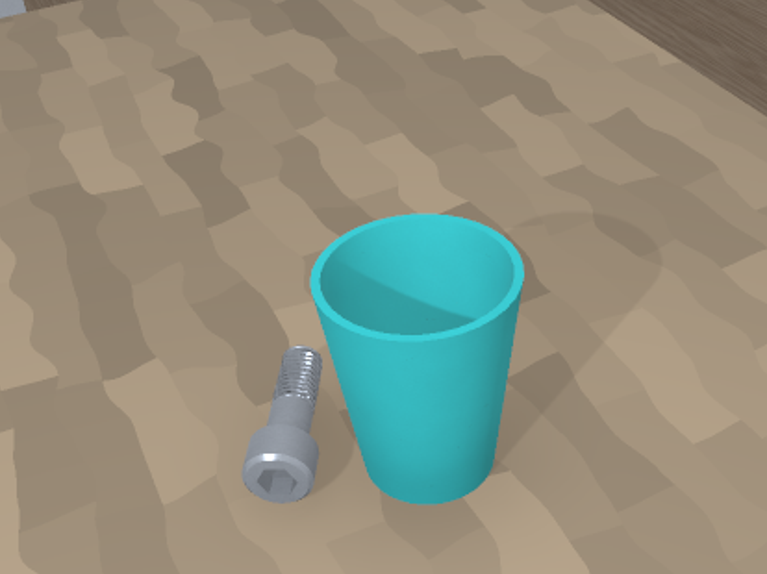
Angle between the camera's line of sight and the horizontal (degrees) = 37
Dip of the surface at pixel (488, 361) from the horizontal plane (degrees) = 83
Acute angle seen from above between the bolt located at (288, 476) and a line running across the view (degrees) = 85
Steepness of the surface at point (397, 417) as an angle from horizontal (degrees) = 83
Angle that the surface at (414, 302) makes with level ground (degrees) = 83
